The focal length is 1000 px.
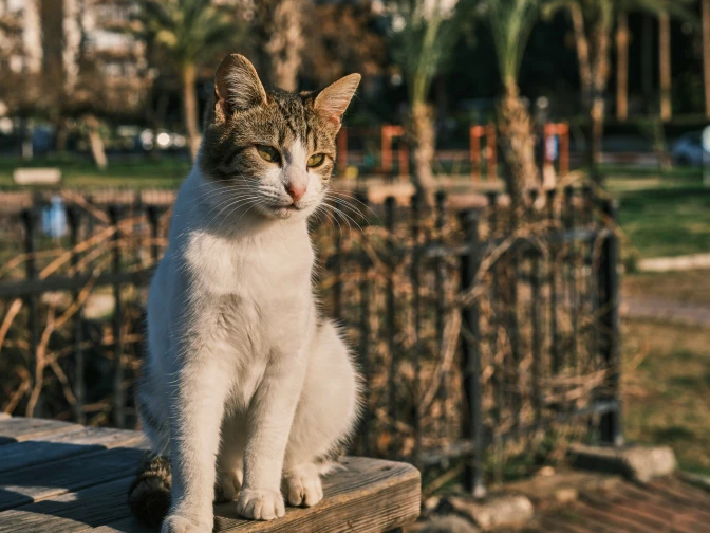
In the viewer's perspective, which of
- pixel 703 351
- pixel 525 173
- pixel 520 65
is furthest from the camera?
pixel 520 65

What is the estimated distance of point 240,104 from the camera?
234 cm

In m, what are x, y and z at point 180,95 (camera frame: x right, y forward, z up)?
(-10.56, 60.54, 10.30)

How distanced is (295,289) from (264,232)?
15 cm

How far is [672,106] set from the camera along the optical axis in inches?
2169

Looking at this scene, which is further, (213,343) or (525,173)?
(525,173)

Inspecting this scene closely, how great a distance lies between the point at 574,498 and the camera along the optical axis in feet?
19.2

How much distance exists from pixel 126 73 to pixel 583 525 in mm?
58162

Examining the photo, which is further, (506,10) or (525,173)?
(506,10)

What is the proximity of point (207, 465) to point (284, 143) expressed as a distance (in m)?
0.75

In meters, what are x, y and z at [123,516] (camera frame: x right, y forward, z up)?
(-0.53, 2.30, -0.57)

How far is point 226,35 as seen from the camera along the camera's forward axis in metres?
47.2

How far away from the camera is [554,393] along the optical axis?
6.54 meters

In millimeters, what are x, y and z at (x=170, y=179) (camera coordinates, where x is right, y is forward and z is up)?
(-6763, 36805, 3198)

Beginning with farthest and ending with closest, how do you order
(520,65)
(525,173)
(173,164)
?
(520,65) → (173,164) → (525,173)

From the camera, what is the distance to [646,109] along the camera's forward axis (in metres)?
57.1

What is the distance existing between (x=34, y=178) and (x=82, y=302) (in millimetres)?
24202

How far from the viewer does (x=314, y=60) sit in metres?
47.5

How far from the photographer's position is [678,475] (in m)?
6.15

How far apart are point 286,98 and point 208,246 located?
47 cm

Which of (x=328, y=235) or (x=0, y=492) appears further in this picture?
(x=328, y=235)

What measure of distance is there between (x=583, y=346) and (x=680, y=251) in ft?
30.5

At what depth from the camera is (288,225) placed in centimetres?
230
